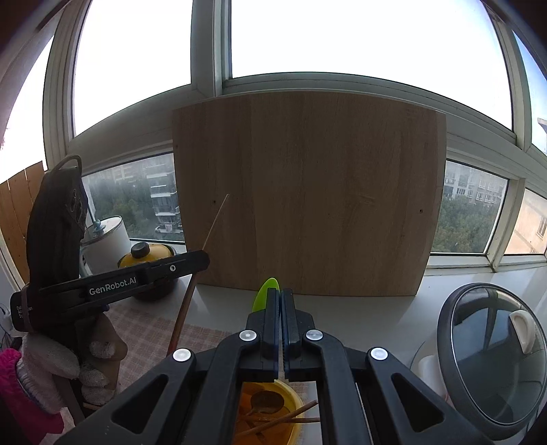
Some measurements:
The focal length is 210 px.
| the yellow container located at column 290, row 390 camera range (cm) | 15.8 |
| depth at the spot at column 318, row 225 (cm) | 39.2 |
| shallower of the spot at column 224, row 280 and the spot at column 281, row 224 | spot at column 281, row 224 |
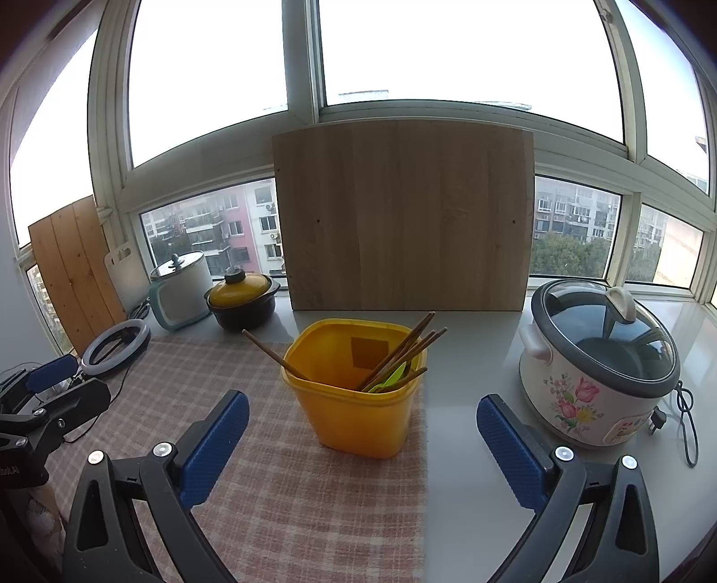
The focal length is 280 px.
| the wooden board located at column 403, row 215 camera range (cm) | 53.2 |
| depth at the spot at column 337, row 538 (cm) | 22.8 |
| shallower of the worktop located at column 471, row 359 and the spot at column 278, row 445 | spot at column 278, row 445 |
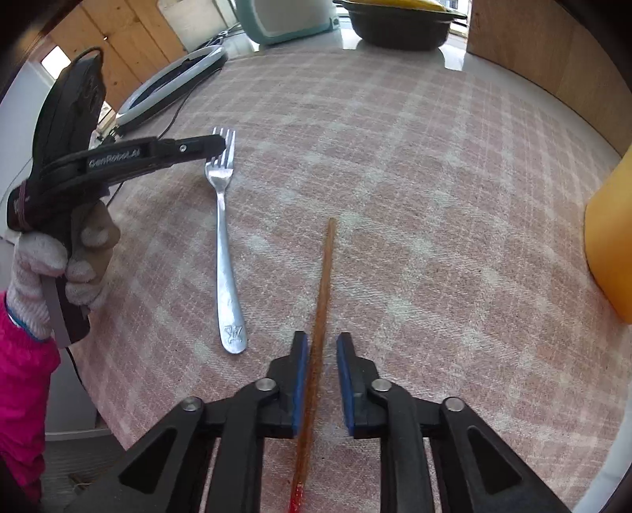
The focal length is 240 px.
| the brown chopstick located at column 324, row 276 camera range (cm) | 14.2 |
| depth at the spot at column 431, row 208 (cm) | 14.2 |
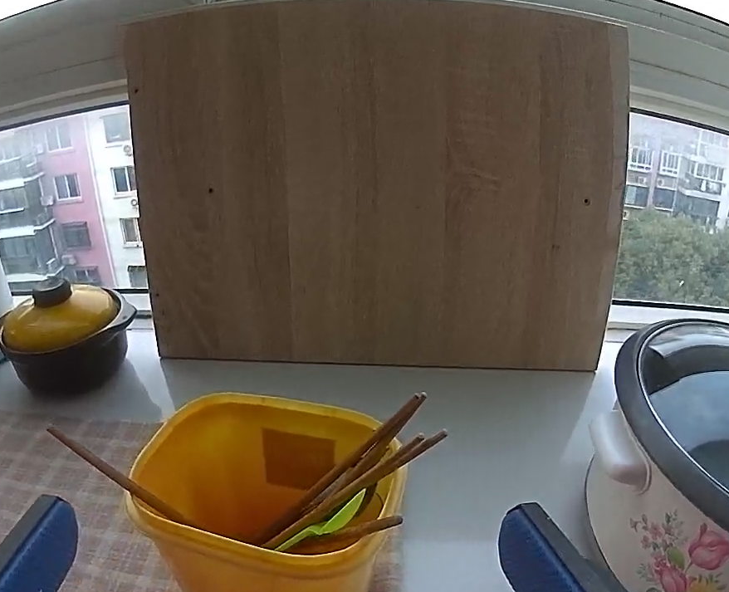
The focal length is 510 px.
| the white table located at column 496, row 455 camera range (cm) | 47.4 |
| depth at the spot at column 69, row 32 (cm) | 49.1 |
